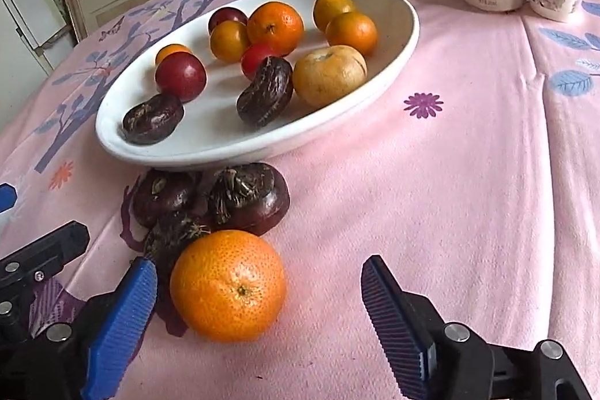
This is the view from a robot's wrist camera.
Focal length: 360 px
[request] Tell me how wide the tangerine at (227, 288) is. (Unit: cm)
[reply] 4.4 cm
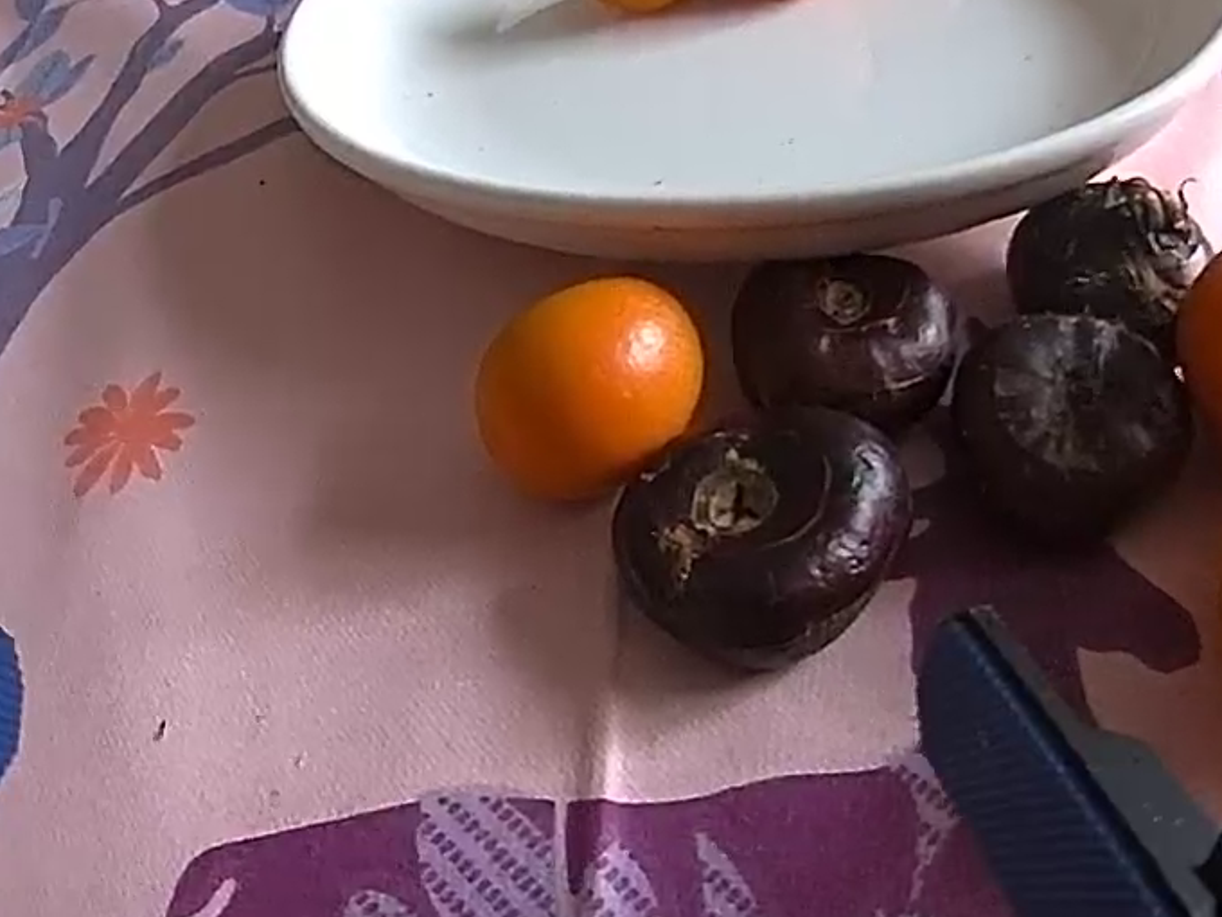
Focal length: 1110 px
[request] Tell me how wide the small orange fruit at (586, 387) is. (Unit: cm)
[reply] 4.1 cm
